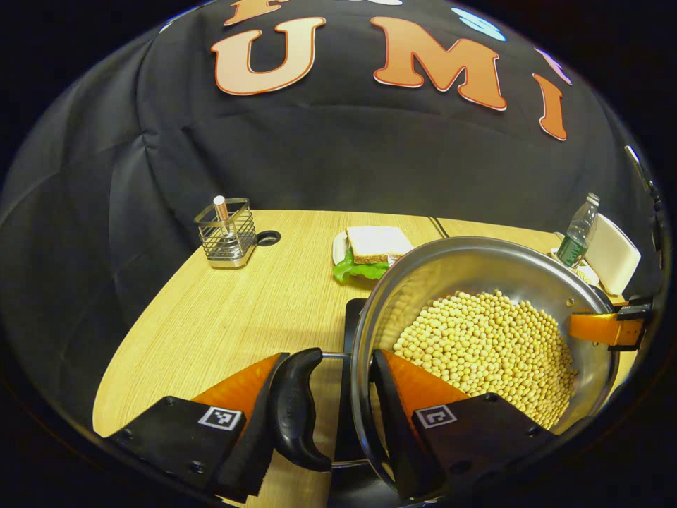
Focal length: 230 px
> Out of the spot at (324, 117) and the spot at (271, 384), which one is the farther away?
The spot at (324, 117)
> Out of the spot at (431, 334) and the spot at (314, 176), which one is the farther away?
The spot at (314, 176)
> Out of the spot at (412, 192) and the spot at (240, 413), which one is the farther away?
The spot at (412, 192)
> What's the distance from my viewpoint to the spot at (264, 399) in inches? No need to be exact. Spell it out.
Three inches
